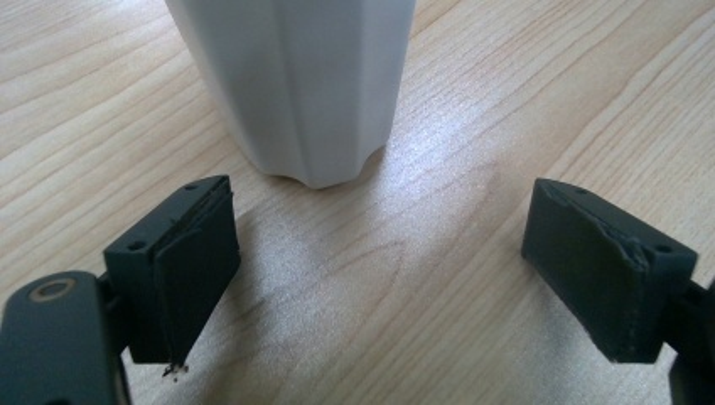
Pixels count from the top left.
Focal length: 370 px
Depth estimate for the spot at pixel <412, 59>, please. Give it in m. The camera is 0.132 m from the spot at pixel <412, 59>.
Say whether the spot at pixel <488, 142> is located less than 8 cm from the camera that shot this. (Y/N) N
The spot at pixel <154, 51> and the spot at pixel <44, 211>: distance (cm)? I'd say 6.4 cm.
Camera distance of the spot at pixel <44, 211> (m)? I'd say 0.106 m.
